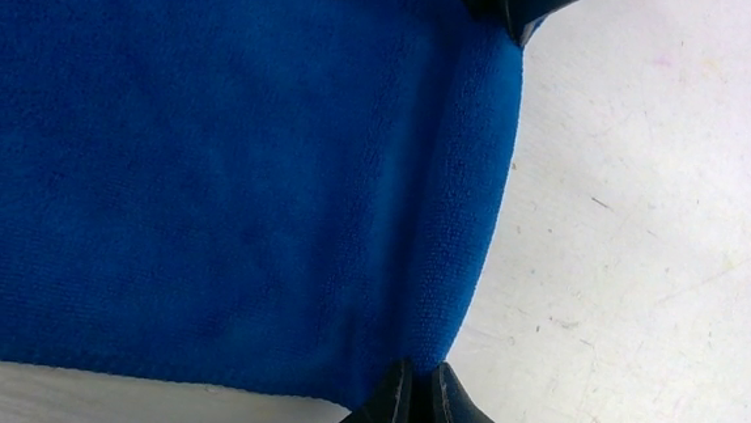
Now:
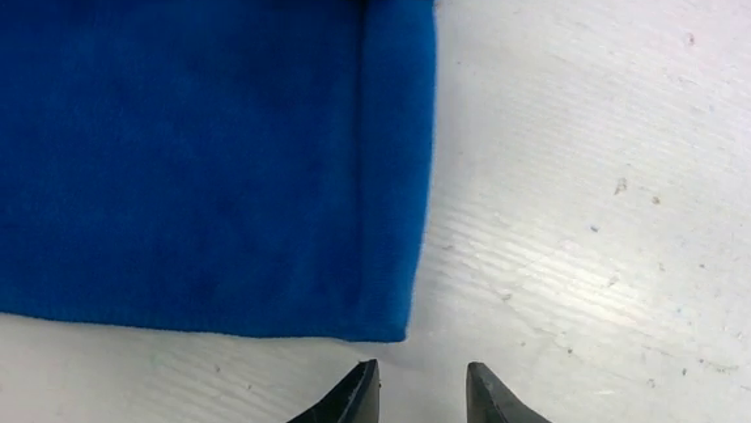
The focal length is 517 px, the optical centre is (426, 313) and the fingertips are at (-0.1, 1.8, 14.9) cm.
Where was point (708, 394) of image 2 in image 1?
[556, 349]
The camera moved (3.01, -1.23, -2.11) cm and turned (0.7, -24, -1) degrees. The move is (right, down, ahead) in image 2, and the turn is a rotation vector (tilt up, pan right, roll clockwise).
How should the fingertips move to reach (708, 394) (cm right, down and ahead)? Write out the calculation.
Same point in image 1: (556, 349)
Lens distortion: small
Corrected for the turn = (556, 349) rotated by (-0.7, 24, 1) degrees = (831, 370)
Shift in x = 831 - 708 = 123 px
Pixels from centre = 831 - 426 = 405 px
Depth = (focal length * move right - pixels from centre * move ahead) / shift = (517 * 3.01 - 405 * (-2.11)) / 123 = (1556.17 - (-854.55)) / 123 = 2410.72 / 123 = 19.6 cm
Right of the camera ~ 10.8 cm
Down from the camera ~ 3.1 cm
Offset = (right, down, depth) - fingertips = (10.8, 3.1, 19.6) - (-0.1, 1.8, 14.9) = (10.9, 1.3, 4.7) cm
Would closing now pinch that exact spot? no
